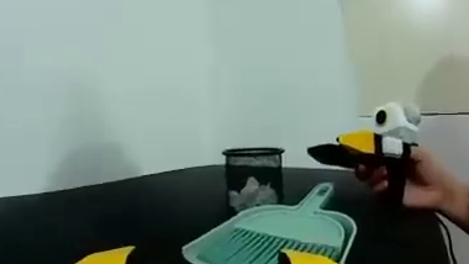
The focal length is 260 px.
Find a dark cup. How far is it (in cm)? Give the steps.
Position in the image: (254, 168)
Opposite edges: (226, 181), (281, 177)
Size in pixels = sqrt((281 - 226)**2 + (181 - 177)**2) = 55 px
Physical size ~ 8.0 cm
Depth = focal length * physical size / size in pixels = 260 * 8.0 / 55 = 37.8 cm
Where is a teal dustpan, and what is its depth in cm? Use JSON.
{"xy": [238, 253], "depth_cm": 22.4}
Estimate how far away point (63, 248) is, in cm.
23.6
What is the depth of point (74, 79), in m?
0.583
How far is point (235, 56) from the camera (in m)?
0.915
